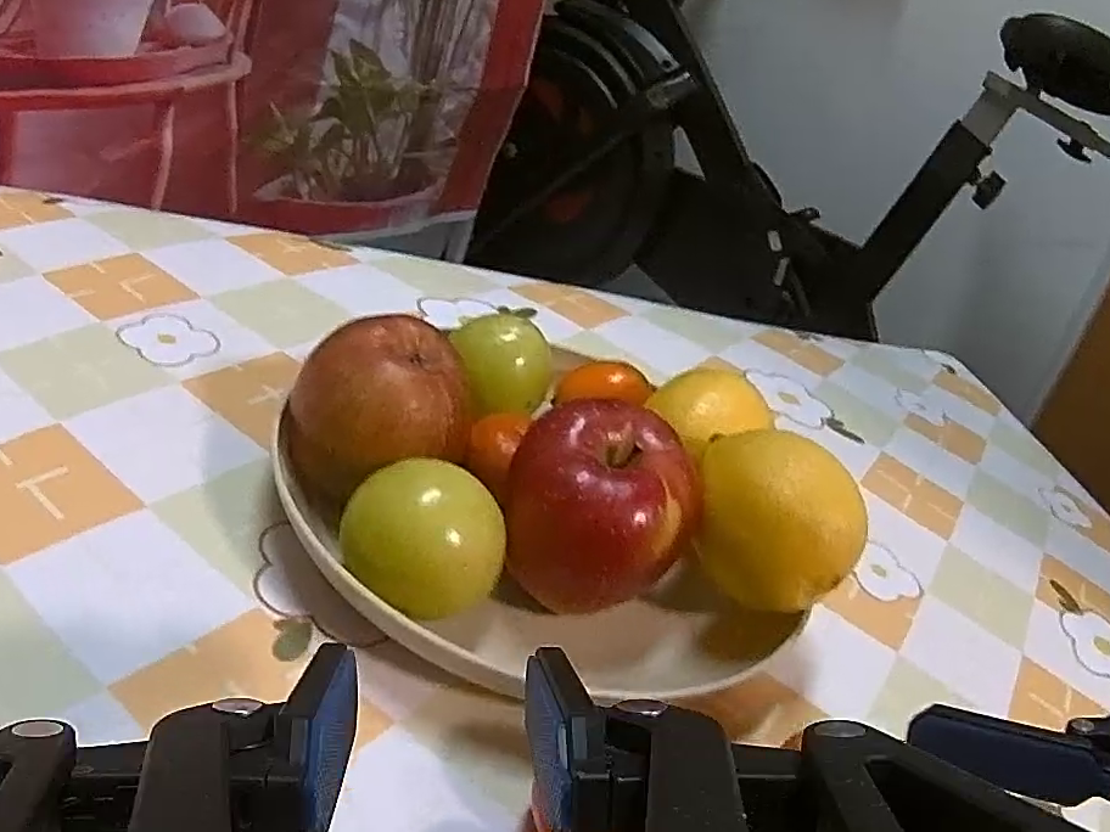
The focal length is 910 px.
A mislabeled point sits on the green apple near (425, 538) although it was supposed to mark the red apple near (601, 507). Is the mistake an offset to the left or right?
left
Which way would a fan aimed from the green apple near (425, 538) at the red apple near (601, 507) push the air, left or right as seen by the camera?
right
